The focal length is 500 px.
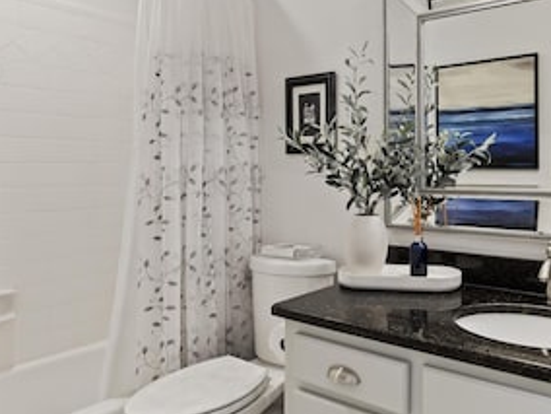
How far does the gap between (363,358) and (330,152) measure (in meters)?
0.78

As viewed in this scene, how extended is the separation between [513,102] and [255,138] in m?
1.21

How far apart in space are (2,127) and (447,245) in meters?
1.94

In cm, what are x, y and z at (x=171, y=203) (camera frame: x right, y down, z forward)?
(-37, -2, 211)

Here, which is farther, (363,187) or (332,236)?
(332,236)

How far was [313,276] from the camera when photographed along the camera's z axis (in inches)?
80.4

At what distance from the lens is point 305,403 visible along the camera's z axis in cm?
144

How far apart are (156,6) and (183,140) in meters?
0.52

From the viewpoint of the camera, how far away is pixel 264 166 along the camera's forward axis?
7.88ft

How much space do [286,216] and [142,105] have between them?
2.45 feet

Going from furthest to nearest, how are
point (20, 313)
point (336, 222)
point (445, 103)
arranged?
point (20, 313) → point (336, 222) → point (445, 103)

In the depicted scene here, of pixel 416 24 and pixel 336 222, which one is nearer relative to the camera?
pixel 416 24

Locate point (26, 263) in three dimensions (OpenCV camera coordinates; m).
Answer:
(-1.05, 0.23, 2.53)

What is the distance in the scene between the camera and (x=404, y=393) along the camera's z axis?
3.92 feet

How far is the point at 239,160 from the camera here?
2.31 meters

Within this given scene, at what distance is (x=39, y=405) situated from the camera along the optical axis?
2.55 m

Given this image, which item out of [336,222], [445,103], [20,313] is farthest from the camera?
[20,313]

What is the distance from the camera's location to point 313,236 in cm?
221

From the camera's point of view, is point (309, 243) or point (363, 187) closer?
point (363, 187)

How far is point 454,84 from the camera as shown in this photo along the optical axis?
1.67m

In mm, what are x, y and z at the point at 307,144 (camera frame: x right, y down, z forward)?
(138, -239, 1915)

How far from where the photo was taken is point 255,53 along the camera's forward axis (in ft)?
7.81

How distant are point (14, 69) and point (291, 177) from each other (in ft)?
4.24
